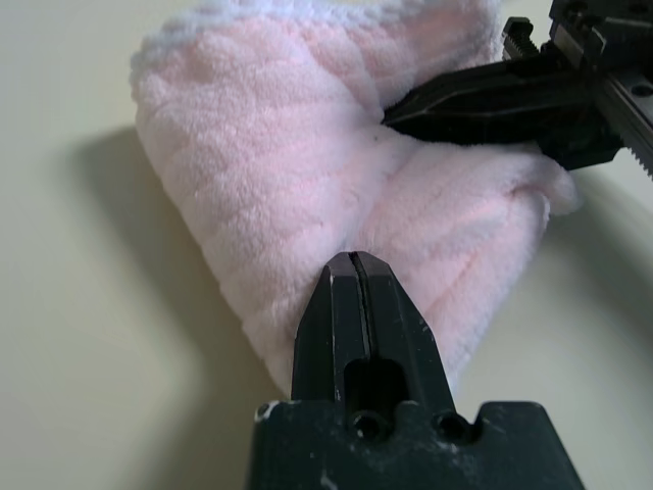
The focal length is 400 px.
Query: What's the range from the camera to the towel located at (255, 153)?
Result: 129 millimetres.
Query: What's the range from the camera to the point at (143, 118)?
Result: 136 millimetres.
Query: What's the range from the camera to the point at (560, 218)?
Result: 191 millimetres.
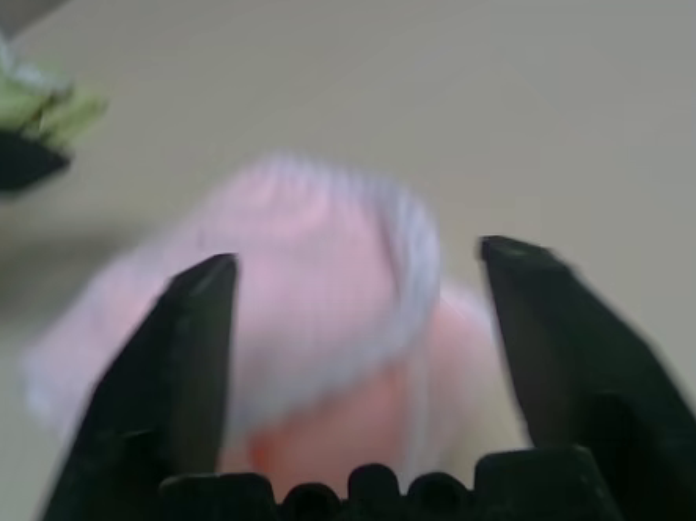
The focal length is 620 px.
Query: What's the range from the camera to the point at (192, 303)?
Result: 105 millimetres.
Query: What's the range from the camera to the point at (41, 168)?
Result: 221 millimetres.
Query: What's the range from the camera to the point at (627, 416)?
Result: 86 millimetres.
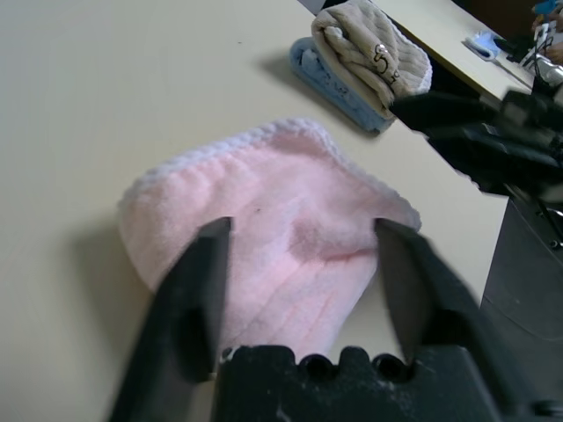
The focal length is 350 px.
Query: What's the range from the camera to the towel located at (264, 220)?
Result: 195 millimetres.
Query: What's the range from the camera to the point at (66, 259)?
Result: 190 millimetres.
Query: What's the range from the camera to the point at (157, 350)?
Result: 69 millimetres.
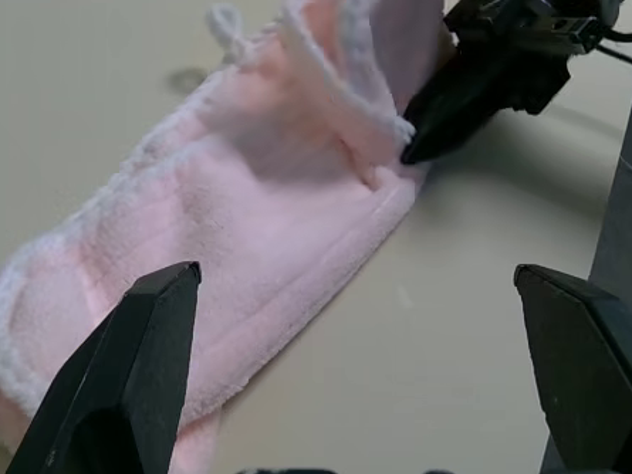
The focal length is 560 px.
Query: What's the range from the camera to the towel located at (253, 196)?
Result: 252 millimetres.
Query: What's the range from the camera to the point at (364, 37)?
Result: 276 millimetres.
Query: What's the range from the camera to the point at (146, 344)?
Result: 91 millimetres.
